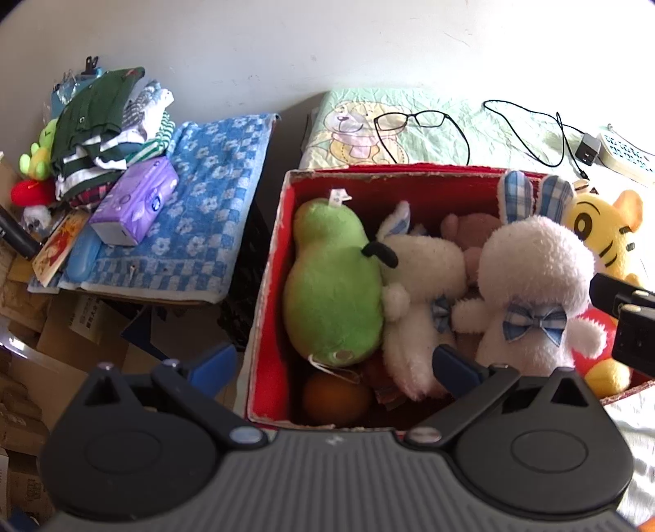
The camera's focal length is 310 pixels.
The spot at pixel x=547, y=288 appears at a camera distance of 13.2 cm.
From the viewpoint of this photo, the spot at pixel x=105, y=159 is 39.9 cm away.
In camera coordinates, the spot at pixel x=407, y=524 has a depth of 3.5 cm.
